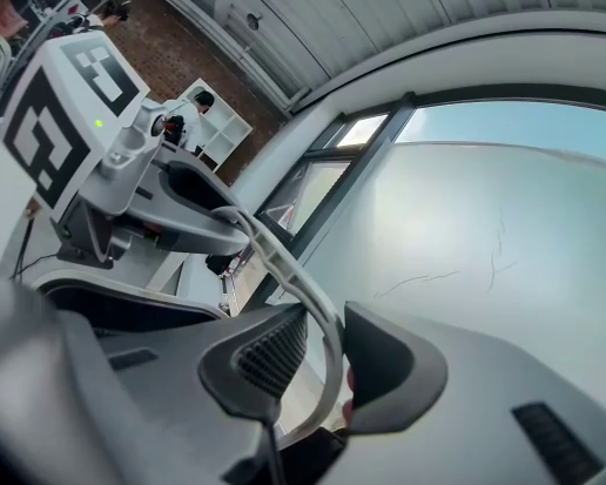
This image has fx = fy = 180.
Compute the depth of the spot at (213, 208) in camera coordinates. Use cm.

17.0 centimetres

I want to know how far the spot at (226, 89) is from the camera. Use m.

1.955 metres

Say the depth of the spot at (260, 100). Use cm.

221.7 centimetres

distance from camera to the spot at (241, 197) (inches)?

66.4 inches

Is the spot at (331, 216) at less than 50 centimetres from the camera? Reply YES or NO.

NO

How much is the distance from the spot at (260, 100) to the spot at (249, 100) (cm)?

16.8 centimetres

